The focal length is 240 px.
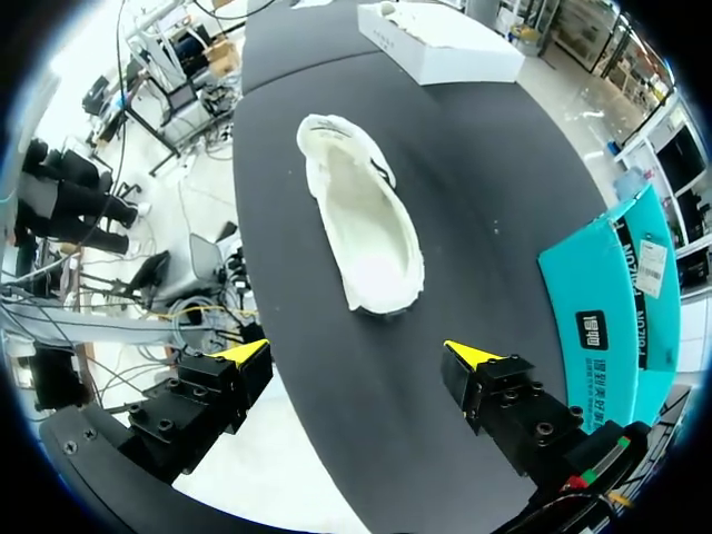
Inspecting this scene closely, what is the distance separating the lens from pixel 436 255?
0.295 meters

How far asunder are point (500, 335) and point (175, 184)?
2019 mm

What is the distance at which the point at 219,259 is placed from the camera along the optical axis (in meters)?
1.003

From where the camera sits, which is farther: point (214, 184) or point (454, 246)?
point (214, 184)

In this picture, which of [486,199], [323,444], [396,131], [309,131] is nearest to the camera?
[309,131]

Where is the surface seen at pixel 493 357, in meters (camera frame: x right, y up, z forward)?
(0.054, -0.038, 0.078)

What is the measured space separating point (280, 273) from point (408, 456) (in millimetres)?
316

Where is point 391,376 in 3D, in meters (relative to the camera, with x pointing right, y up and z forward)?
(0.041, -0.142, 0.267)

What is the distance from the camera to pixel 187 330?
782mm

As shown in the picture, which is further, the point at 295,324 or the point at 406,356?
the point at 295,324

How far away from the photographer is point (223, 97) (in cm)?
133.8

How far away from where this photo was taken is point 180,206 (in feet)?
4.155

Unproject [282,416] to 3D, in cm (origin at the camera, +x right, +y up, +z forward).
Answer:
(-37.1, -75.7, 93.5)

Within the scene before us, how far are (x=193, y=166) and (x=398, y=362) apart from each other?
1.855 meters

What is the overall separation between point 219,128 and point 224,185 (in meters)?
0.579

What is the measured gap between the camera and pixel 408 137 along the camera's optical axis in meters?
0.339

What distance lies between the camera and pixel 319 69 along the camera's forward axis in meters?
0.408

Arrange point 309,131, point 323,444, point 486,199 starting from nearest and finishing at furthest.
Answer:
point 309,131 < point 323,444 < point 486,199

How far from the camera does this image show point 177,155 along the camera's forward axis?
1.340 meters

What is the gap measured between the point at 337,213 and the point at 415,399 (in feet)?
0.796

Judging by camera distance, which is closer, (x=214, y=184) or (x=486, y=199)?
(x=486, y=199)

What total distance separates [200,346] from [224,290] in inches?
11.36

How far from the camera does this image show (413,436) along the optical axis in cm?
24.5
